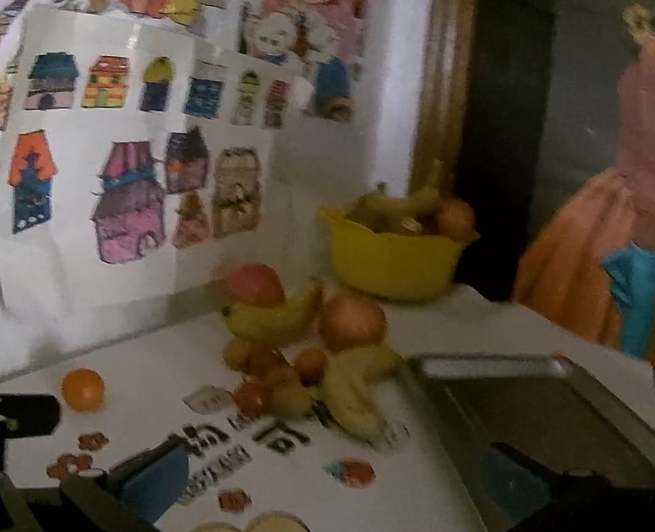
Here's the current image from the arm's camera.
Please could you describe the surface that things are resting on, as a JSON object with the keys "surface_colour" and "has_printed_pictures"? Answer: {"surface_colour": "white", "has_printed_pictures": true}
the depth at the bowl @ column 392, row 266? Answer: 56.9 cm.
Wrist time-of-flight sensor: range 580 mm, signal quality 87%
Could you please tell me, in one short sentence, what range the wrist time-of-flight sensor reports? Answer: The wrist time-of-flight sensor reports a range of 580 mm.
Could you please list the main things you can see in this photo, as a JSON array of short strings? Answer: ["bowl", "bananas", "round orange fruit", "metal tray", "drawings of houses", "dress", "gripper"]
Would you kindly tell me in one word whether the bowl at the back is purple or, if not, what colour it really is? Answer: Yellow
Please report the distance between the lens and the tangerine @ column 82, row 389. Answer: 29.0 cm.
